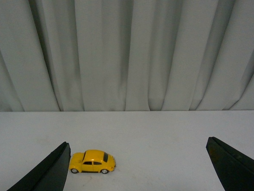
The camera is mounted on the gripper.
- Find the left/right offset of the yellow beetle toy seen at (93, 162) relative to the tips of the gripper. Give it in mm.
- left: 56 mm
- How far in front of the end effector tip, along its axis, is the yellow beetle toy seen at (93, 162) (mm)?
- 158 mm
